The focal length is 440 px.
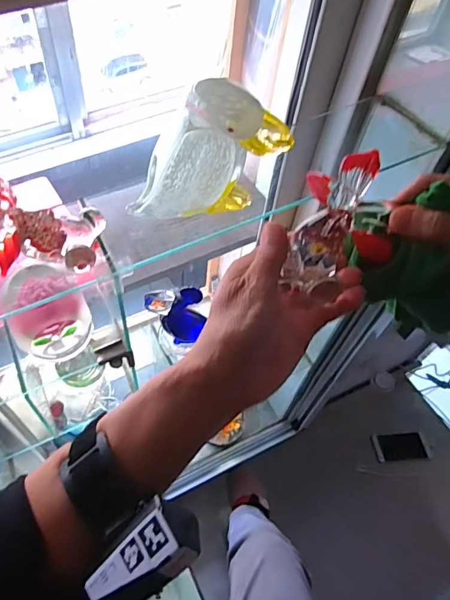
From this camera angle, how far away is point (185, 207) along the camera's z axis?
0.36m

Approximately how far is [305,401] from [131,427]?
0.81 metres

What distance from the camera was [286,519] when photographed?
1.19m

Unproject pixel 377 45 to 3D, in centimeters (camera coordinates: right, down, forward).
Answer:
(15.0, -25.9, 45.6)

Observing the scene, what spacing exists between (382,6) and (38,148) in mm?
1541

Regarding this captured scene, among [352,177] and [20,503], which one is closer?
[20,503]

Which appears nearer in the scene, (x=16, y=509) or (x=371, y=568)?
(x=16, y=509)

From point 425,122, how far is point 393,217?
21.4cm

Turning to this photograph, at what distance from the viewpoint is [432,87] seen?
447 millimetres

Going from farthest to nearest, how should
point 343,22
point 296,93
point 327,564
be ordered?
1. point 327,564
2. point 296,93
3. point 343,22

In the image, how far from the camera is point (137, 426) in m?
0.27

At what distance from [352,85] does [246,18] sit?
289 millimetres

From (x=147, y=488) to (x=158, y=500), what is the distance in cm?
1.5

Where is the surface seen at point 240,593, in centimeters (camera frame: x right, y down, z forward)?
(1.3, 40.7, 65.9)

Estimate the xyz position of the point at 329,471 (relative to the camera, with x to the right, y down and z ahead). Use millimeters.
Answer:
(253, 435, 1232)

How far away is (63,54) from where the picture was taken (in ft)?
4.67

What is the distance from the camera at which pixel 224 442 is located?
1065mm

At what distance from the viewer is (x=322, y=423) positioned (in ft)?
4.07

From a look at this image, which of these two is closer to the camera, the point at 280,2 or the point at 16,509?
the point at 16,509

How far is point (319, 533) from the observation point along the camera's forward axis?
3.920 ft

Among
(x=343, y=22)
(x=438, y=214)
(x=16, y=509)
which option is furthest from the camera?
(x=343, y=22)

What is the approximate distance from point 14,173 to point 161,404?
1679 millimetres

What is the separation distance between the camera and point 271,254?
0.961 feet
